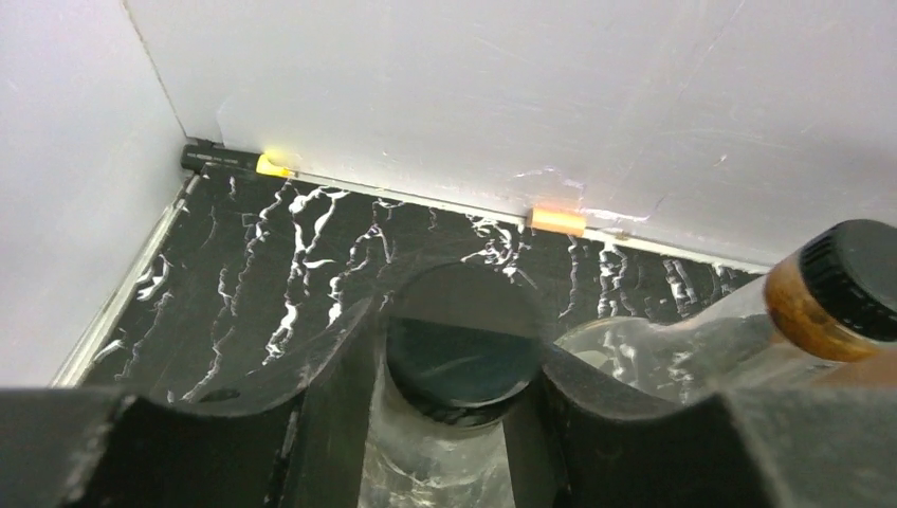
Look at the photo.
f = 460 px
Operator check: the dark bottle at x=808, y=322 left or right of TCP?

right

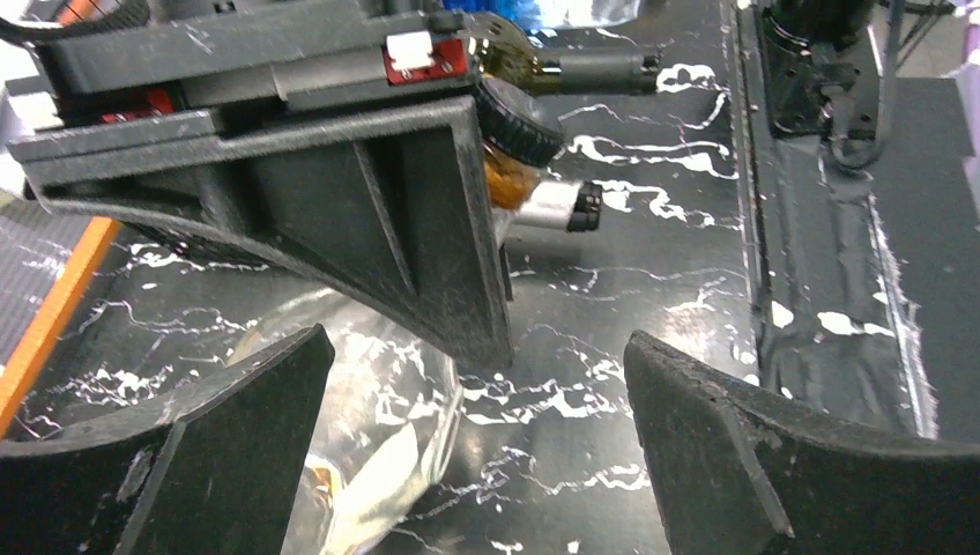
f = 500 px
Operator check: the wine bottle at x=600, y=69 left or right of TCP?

right

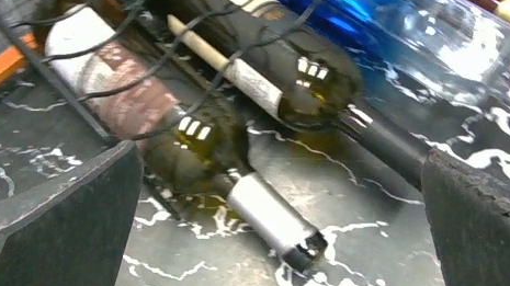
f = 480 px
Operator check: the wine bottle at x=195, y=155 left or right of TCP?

left

